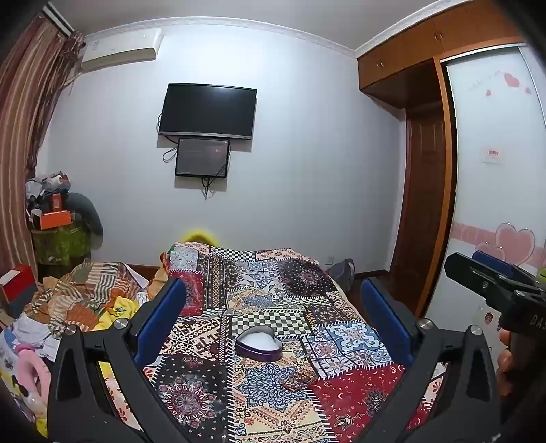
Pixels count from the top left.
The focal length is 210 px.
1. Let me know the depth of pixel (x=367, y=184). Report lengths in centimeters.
192.6 centimeters.
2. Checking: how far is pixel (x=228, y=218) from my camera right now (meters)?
1.634 meters.
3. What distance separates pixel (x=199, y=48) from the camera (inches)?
50.0 inches.
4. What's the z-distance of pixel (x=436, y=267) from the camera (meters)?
0.993 meters.
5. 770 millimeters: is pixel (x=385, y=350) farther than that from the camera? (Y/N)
N.
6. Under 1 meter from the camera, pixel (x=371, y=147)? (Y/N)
N.
